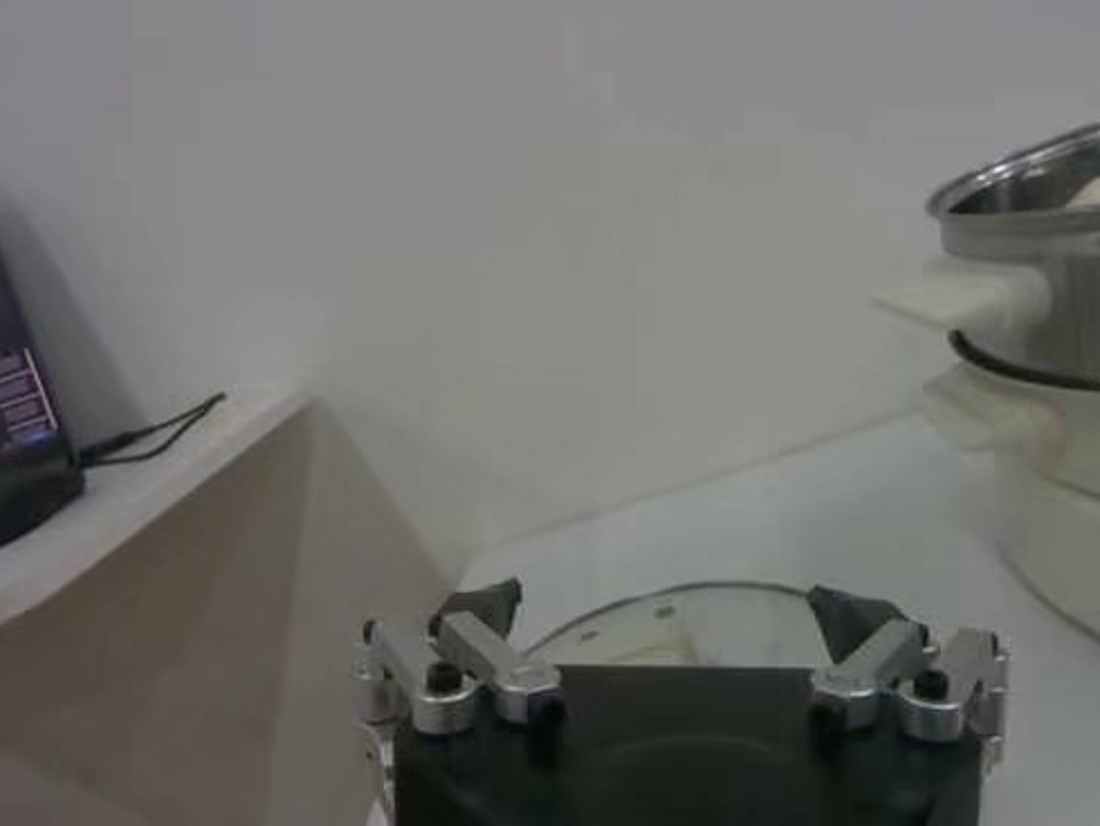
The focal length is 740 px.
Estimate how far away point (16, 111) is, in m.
0.589
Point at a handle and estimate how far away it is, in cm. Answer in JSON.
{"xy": [977, 297], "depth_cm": 30.2}
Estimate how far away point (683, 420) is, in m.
0.679
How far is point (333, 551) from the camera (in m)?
0.721
